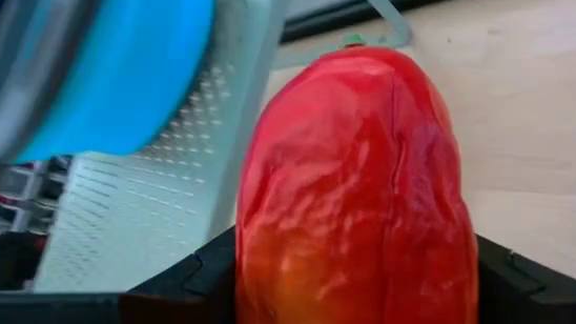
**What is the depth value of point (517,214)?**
8 in

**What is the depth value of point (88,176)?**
12 in

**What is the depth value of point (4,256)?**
22 in

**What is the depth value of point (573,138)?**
8 in

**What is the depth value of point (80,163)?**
13 in

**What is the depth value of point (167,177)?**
8 in

